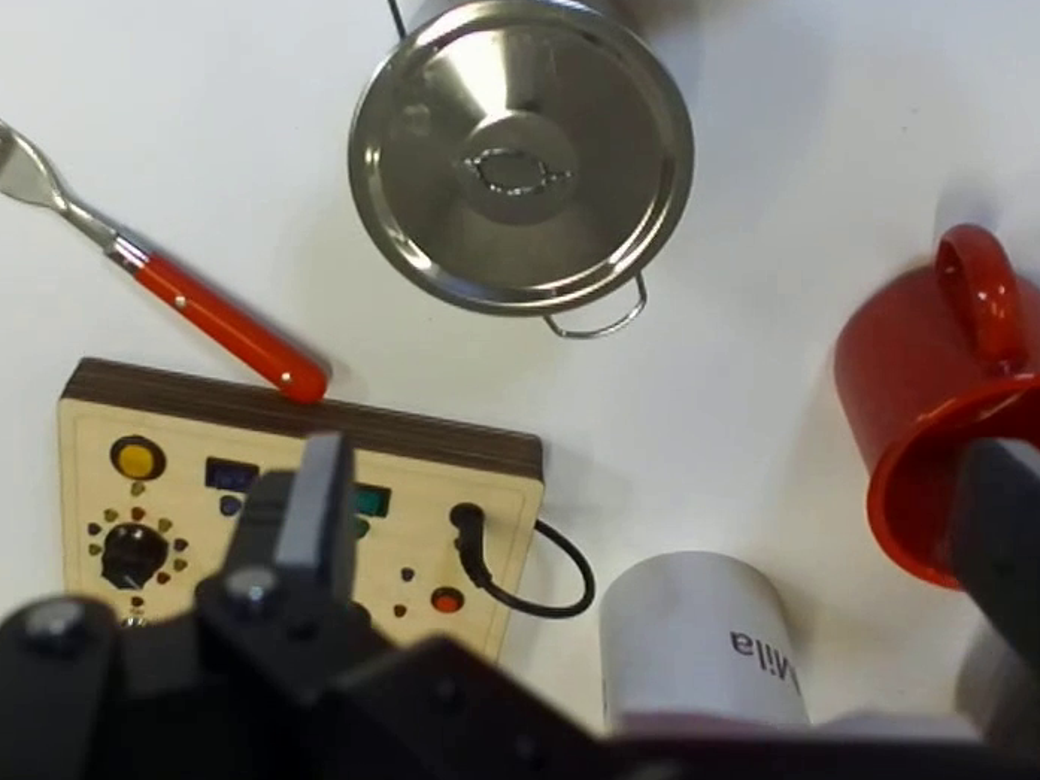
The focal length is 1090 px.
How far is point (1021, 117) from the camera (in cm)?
36.8
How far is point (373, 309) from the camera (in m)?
0.428
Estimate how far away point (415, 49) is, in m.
0.300
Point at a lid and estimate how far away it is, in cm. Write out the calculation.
Position in the image: (520, 131)
Opposite edges: (349, 155), (691, 155)
Apparent size = 691 - 349 = 342 px
Real size ≈ 9.9 cm
Distance = focal length · real size / apparent size = 1090 · 9.9 / 342 = 31.6 cm
